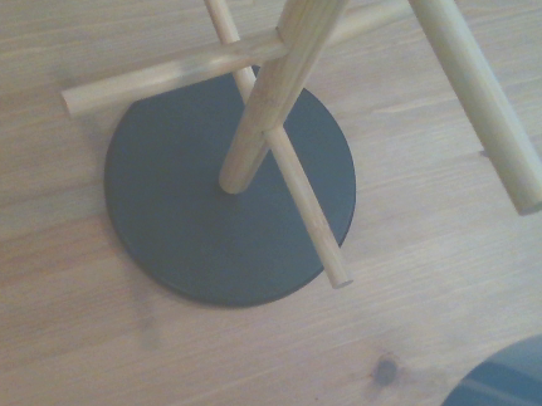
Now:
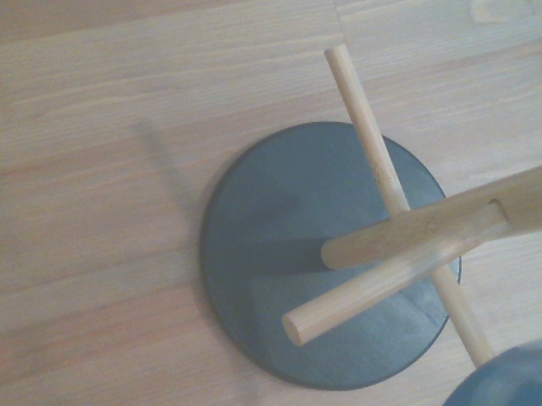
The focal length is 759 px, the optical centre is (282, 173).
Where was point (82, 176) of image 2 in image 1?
[2, 119]
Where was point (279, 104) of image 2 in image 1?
[189, 51]
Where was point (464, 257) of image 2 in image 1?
[370, 183]
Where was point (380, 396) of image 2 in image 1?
[291, 313]
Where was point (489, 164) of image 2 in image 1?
[391, 99]
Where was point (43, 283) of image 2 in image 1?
out of view
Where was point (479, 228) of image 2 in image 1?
[265, 47]
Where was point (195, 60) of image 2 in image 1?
[108, 14]
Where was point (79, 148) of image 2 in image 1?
[0, 95]
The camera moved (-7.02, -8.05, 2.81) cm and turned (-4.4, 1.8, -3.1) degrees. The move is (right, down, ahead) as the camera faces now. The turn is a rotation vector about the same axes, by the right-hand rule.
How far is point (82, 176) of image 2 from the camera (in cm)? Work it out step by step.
Match in image 1: (2, 119)
Lens distortion: small
Without the rotation = (2, 119) rotated by (4.4, -1.8, 3.1) degrees = (-23, 43)
Disparity in y = 43 − 176 = -133 px
Pixels from centre = 43 − 173 = -130 px
Depth = (focal length × move down − pixels from centre × move ahead) / disparity = (759 × (-8.05) − (-130) × 2.81) / (-133) = (-6109.95 − (-365.3)) / (-133) = -5744.65 / (-133) = 43.2 cm
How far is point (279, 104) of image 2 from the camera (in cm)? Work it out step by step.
Match in image 1: (189, 51)
Lens distortion: small
Without the rotation = (189, 51) rotated by (4.4, -1.8, 3.1) degrees = (172, -16)
Disparity in y = -16 − 104 = -120 px
Pixels from centre = -16 − 173 = -189 px
Depth = (focal length × move down − pixels from centre × move ahead) / disparity = (759 × (-8.05) − (-189) × 2.81) / (-120) = (-6109.95 − (-531.09)) / (-120) = -5578.86 / (-120) = 46.5 cm
